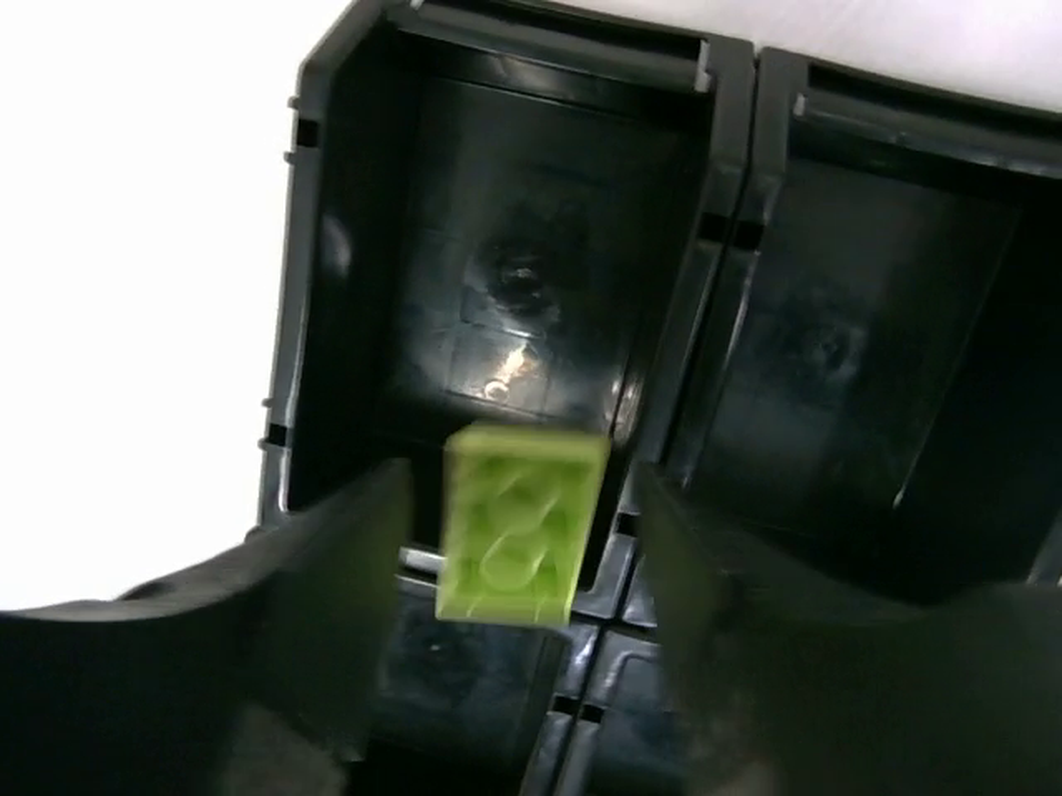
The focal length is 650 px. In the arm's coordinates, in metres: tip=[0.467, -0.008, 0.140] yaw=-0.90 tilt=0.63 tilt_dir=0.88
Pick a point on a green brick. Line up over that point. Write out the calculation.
Green brick: at (520, 523)
Going straight down, the gripper lands at: (526, 464)
Error right in the image ≈ -0.002 m
Error up in the image ≈ -0.015 m
Image right, in the arm's axes = (cos(yaw), sin(yaw)) = (cos(-0.90), sin(-0.90)) = (0.622, -0.783)
Image up, in the arm's axes = (-sin(yaw), cos(yaw)) = (0.783, 0.622)
Move = error right × image right + error up × image up = -0.002 × (0.622, -0.783) + (-0.015) × (0.783, 0.622) = (-0.013, -0.008) m
Goal = tip + move = (0.467, -0.008) + (-0.013, -0.008) = (0.454, -0.016) m
Length of the move = √((-0.013)² + (-0.008)²) = 0.015 m
Lined up already (within 0.02 m)? 0.015 < 0.02, so yes
